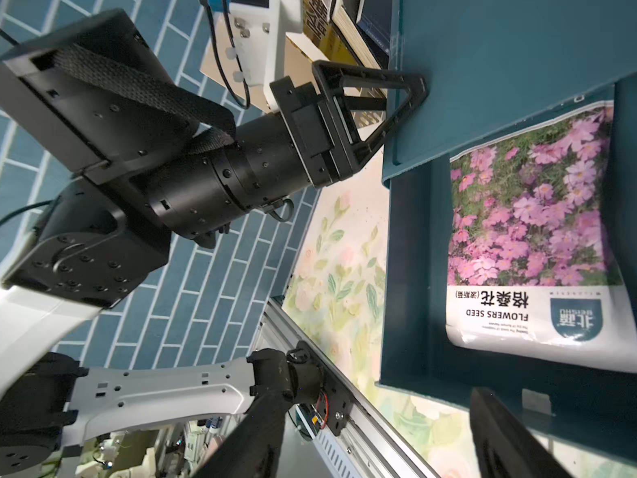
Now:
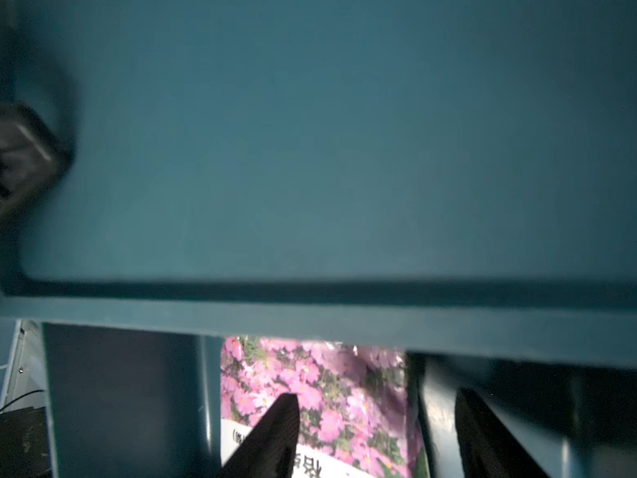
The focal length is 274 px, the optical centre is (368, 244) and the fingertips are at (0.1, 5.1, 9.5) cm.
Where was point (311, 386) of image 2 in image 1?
[520, 241]
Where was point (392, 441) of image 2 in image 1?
[589, 249]
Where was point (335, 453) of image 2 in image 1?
[540, 282]
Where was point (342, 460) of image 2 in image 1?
[546, 285]
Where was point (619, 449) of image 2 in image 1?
out of view
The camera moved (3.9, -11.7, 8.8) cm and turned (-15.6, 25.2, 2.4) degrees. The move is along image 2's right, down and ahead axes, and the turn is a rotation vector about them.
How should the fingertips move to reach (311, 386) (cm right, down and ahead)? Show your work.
In image 1: (520, 241)
Lens distortion: small
Corrected for the turn = (520, 241) rotated by (15.6, -25.2, -2.4) degrees = (387, 165)
Disparity in y = 165 - 386 = -221 px
Pixels from centre = 165 - 244 = -79 px
Depth = (focal length × move down - pixels from centre × move ahead) / disparity = (274 × (-11.7) - (-79) × 8.8) / (-221) = (-3205.8 - (-695.2)) / (-221) = -2510.6 / (-221) = 11.4 cm
Right of the camera ≈ -2.4 cm
Down from the camera ≈ 5.5 cm
From the fingertips = (right, down, depth) - fingertips = (-2.4, 5.5, 11.4) - (0.1, 5.1, 9.5) = (-2.5, 0.4, 1.9) cm
Between the fingers? maybe
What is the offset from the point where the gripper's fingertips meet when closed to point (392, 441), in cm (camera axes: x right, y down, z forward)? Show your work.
In image 1: (589, 249)
Lens distortion: small
Corrected for the turn = (589, 249) rotated by (15.6, -25.2, -2.4) degrees = (437, 173)
Disparity in y = 173 - 441 = -268 px
Pixels from centre = 173 - 244 = -71 px
Depth = (focal length × move down - pixels from centre × move ahead) / disparity = (274 × (-11.7) - (-71) × 8.8) / (-268) = (-3205.8 - (-624.8)) / (-268) = -2581 / (-268) = 9.6 cm
Right of the camera ≈ 0.8 cm
Down from the camera ≈ 6.4 cm
From the fingertips = (right, down, depth) - fingertips = (0.8, 6.4, 9.6) - (0.1, 5.1, 9.5) = (0.7, 1.3, 0.1) cm
Between the fingers? maybe
